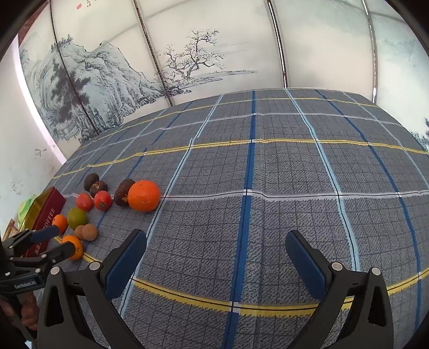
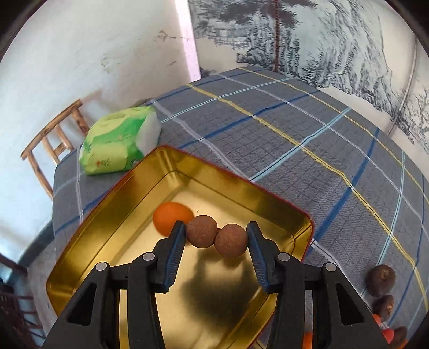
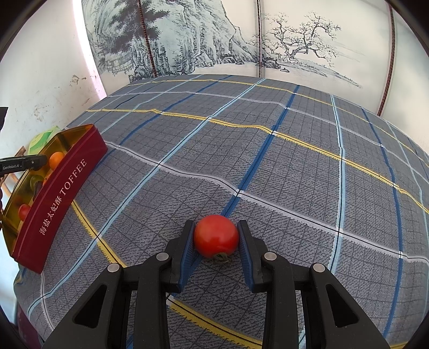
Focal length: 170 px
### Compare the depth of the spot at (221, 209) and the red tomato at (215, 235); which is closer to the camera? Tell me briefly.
It looks like the red tomato at (215, 235) is nearer.

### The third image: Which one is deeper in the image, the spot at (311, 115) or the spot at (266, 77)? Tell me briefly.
The more distant is the spot at (266, 77).

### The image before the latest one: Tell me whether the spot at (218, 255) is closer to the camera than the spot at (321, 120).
yes

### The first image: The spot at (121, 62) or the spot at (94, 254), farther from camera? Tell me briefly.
My answer is the spot at (121, 62).

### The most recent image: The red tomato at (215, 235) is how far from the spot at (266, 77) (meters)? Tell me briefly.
Close to 0.623 m.

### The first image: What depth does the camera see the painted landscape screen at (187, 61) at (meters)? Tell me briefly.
Around 0.520 m.

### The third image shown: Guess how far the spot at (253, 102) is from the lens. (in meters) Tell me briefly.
Somewhere near 0.285 m.

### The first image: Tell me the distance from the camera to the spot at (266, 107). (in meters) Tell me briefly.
It's about 0.339 m away.

